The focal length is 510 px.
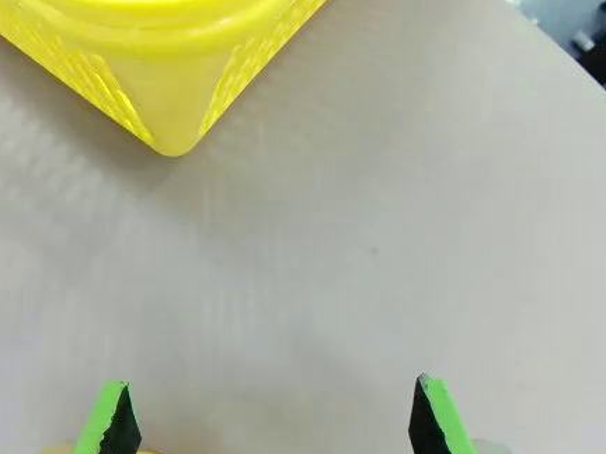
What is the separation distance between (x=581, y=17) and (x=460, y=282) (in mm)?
1735

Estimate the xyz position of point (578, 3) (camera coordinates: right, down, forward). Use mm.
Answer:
(1017, -811, 1548)

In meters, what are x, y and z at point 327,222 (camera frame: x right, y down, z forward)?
(0.013, -0.003, 0.272)

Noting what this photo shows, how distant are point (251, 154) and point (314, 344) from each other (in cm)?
10.6

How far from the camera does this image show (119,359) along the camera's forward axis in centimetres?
23.6

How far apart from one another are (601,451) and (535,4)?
1.628m

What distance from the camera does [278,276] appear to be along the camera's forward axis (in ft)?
0.854

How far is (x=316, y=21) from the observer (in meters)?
0.296

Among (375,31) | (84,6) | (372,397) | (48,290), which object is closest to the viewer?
(84,6)

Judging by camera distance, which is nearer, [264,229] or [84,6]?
[84,6]

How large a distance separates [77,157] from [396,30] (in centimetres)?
20.9

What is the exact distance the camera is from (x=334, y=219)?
0.894 feet

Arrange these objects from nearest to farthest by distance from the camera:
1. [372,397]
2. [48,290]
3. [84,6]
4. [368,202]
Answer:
[84,6], [48,290], [372,397], [368,202]

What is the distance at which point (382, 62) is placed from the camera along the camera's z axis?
300 millimetres

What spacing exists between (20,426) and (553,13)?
184.0 cm

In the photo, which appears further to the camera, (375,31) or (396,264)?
(375,31)

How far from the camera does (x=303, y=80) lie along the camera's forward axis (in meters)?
0.286

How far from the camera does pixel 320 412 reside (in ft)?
0.821

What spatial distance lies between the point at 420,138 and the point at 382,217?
5.6cm

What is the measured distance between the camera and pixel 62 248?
0.241 meters

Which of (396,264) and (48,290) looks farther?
(396,264)

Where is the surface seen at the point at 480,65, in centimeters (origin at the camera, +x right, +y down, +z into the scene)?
(12.0, -10.8, 31.5)

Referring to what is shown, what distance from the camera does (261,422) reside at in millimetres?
243
